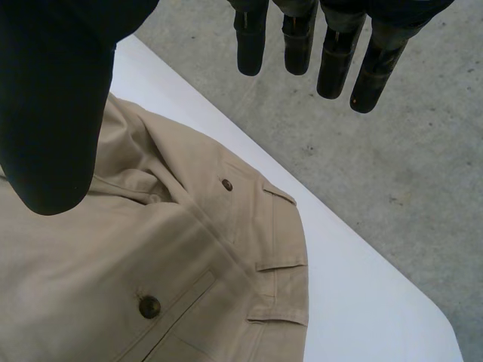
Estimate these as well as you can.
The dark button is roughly 1.6 cm across.
